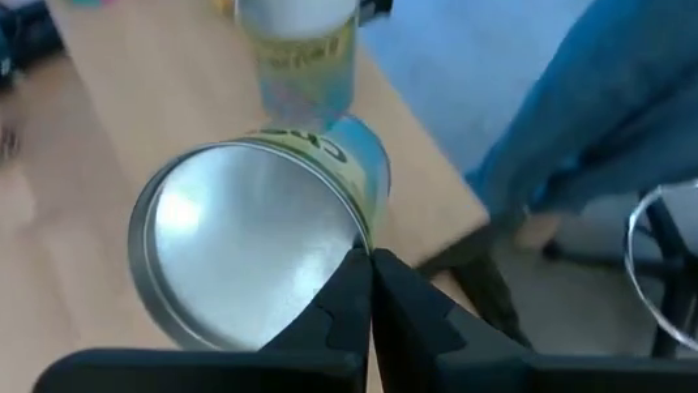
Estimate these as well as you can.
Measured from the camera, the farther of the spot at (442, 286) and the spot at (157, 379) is the spot at (442, 286).
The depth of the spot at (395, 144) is 29.4 cm.
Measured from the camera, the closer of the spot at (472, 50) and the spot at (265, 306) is the spot at (265, 306).
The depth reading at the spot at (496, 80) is 143.4 cm.
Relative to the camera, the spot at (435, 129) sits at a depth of 135.8 cm.
